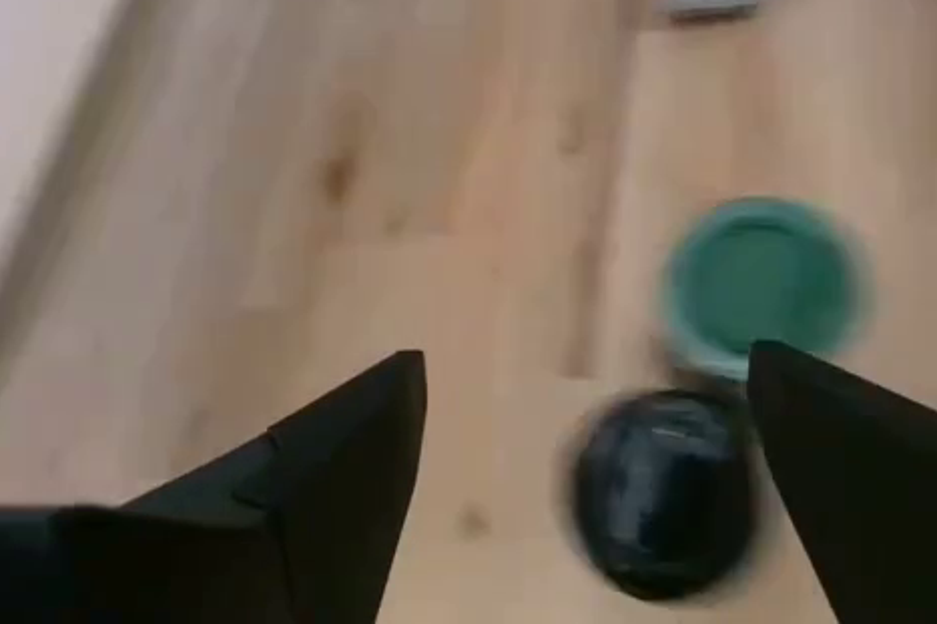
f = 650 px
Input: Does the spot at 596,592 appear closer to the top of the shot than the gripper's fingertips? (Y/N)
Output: N.
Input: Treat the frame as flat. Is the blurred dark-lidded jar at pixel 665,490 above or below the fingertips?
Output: In the frame, the blurred dark-lidded jar at pixel 665,490 is below the fingertips.
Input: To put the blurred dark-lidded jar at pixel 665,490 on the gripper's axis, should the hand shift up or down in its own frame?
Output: The gripper should go down.
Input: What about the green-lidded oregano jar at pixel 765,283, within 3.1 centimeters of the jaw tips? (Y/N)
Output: N.
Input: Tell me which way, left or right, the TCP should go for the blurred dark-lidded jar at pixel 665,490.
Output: I'm going with right.
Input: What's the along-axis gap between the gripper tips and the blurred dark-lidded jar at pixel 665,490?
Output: I'd say 1.4 centimeters.
